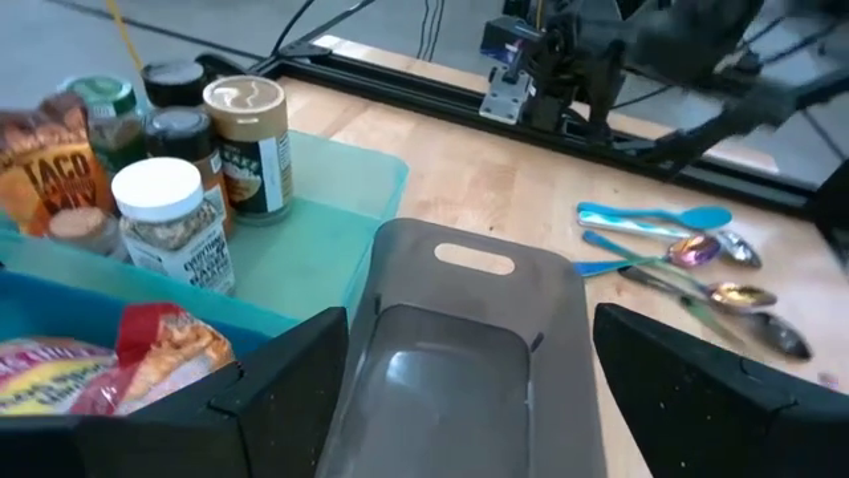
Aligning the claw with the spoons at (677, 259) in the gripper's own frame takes 24 centimetres right and 11 centimetres down.
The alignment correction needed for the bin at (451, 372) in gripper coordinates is 1 centimetre right and 13 centimetres down.
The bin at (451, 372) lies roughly 21 centimetres from the fingertips.
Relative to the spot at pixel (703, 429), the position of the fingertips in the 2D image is higher.
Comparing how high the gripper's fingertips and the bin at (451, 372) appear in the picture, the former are higher.
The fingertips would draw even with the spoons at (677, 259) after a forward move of 30 centimetres.
